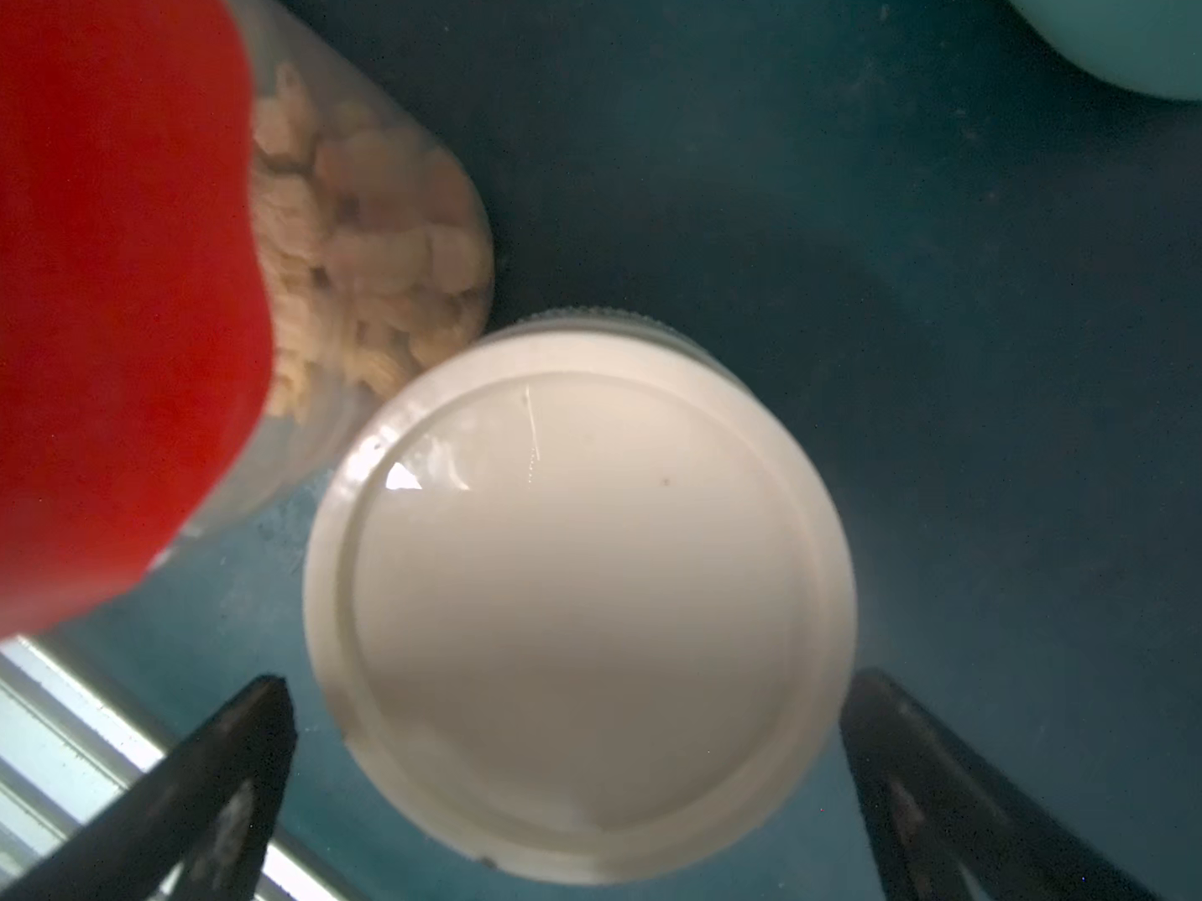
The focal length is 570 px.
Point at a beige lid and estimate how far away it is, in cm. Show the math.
Pixel: (582, 595)
Edges: (437, 368), (725, 848)
Apparent size = √((725 − 437)² + (848 − 368)²) = 560 px
Physical size ≈ 7.7 cm
Distance = focal length × physical size / apparent size = 570 × 7.7 / 560 = 7.8 cm
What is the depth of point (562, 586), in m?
0.080
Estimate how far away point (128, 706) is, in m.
0.175
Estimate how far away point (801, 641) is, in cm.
7.9
